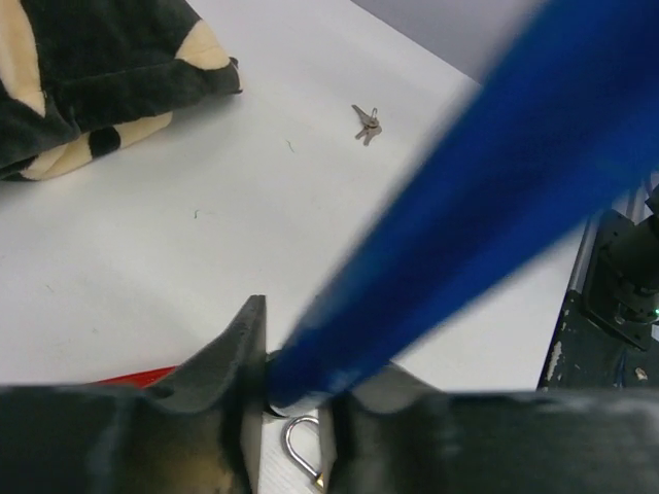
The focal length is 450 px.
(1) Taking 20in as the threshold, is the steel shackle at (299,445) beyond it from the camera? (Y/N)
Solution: N
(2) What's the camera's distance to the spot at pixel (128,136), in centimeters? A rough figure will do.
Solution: 37cm
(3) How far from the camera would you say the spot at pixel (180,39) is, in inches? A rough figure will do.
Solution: 14in
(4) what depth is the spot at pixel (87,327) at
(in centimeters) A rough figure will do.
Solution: 28cm
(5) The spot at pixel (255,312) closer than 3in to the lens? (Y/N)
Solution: N
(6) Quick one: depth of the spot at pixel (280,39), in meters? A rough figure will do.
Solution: 0.57m
